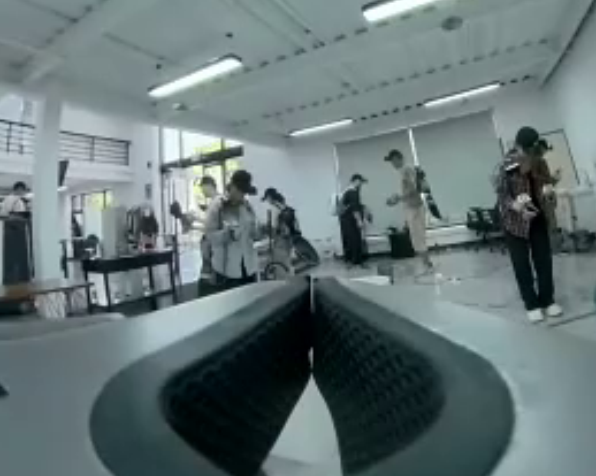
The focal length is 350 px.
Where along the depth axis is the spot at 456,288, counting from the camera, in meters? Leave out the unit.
4.008
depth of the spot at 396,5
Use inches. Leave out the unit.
78.7
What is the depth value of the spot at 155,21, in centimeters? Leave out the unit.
242.4
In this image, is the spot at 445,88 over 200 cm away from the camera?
yes
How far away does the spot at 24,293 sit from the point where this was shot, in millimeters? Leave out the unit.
2457
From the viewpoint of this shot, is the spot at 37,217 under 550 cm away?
yes
